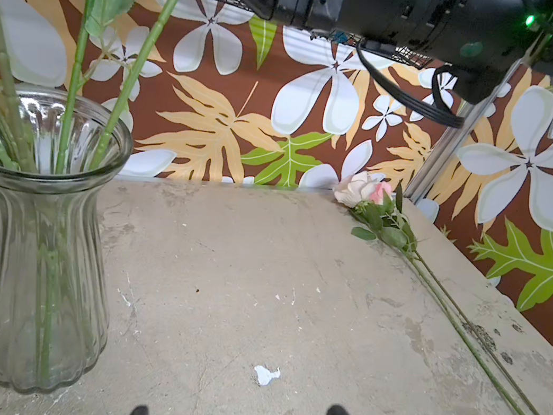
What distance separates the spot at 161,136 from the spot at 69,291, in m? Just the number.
0.369
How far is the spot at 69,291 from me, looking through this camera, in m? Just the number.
0.234
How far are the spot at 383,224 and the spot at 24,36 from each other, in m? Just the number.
0.618
